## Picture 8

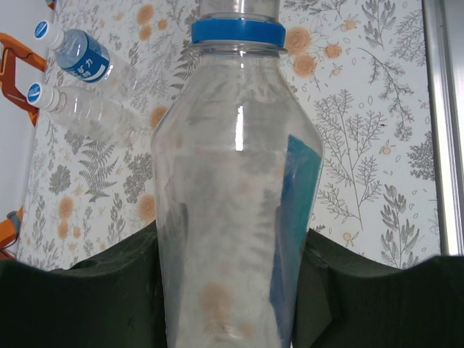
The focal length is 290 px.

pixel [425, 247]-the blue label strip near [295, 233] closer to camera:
The blue label strip near [295, 233].
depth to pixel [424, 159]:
31.0 centimeters.
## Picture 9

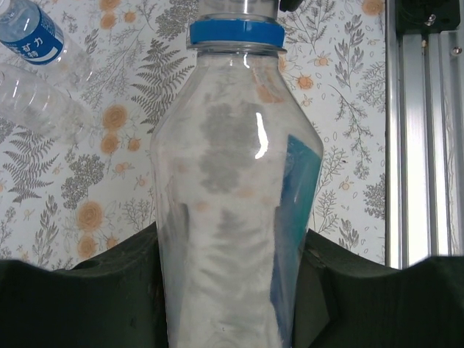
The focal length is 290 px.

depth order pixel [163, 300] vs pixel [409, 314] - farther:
Pixel [163, 300].
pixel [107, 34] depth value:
46.4 centimeters.
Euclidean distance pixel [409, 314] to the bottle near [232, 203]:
4.8 centimeters.
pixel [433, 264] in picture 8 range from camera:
3.4 centimeters.
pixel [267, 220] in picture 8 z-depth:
8.2 centimeters.
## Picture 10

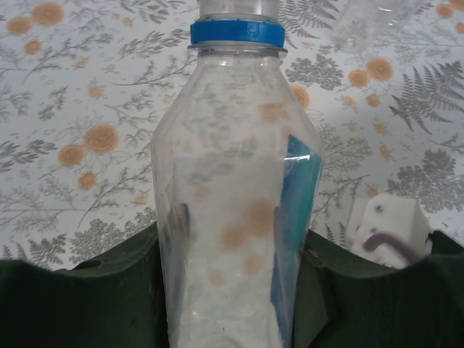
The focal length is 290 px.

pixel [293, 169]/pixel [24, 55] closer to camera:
Pixel [293, 169].
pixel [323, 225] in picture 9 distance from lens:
34.0 centimeters.
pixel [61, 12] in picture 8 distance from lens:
64.6 centimeters.
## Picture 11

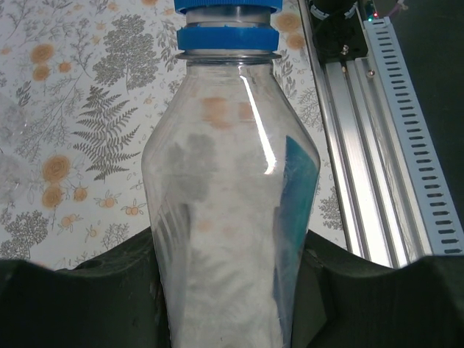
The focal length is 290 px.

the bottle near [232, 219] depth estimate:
7.5 centimeters.
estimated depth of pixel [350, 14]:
43.0 centimeters.
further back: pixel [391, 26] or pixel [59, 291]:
Pixel [391, 26].
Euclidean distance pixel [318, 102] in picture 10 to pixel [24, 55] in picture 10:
40.2 centimeters.
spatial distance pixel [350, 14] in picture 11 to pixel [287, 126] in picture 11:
44.9 centimeters.
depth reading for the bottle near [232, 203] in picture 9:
7.9 centimeters.
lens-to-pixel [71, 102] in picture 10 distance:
36.6 centimeters.
